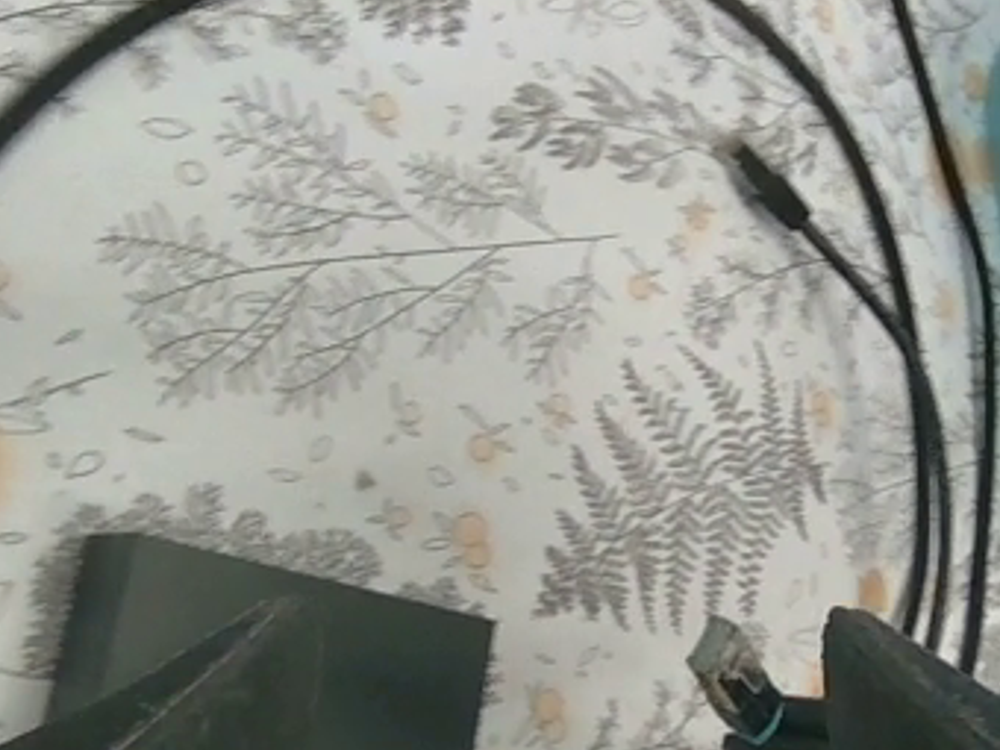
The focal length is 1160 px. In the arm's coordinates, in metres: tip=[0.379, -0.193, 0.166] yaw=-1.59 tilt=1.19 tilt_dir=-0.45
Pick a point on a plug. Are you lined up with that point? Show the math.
Plug: pixel (725, 660)
Spot straight below the gripper: (143, 633)
Gap right in the image ≈ 0.081 m
Gap up in the image ≈ -0.004 m
Image right, in the arm's axes = (cos(yaw), sin(yaw)) = (cos(-1.59), sin(-1.59)) = (-0.019, -1.000)
Image up, in the arm's axes = (-sin(yaw), cos(yaw)) = (1.000, -0.019)
Move = gap right × image right + gap up × image up = 0.081 × (-0.019, -1.000) + (-0.004) × (1.000, -0.019) = (-0.006, -0.081) m
New position = tip + move = (0.379, -0.193) + (-0.006, -0.081) = (0.373, -0.274) m
Length of the move = √((-0.006)² + (-0.081)²) = 0.081 m
Lined up (within 0.02 m)? 0.081 ≥ 0.02, so no
